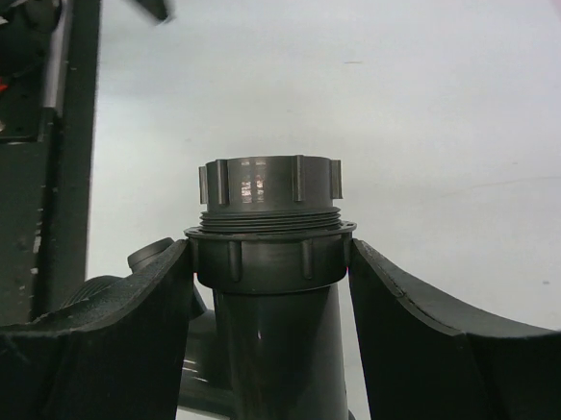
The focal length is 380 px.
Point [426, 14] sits 0.56 metres from the camera.
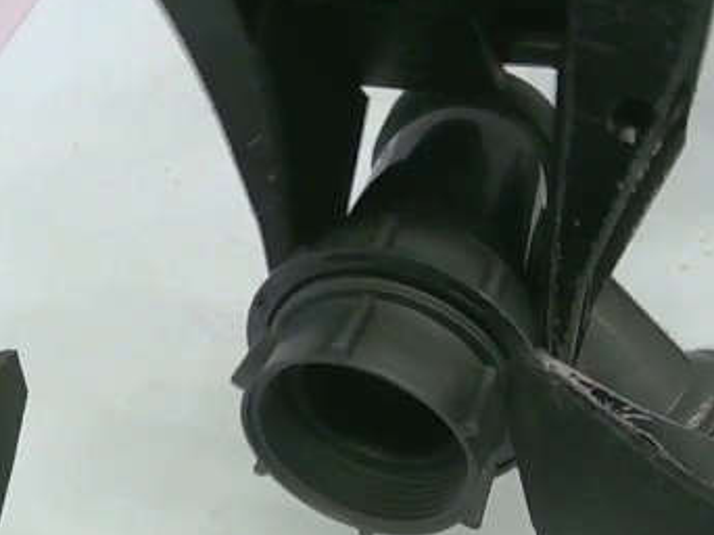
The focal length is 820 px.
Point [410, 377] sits 0.15 metres from the camera.
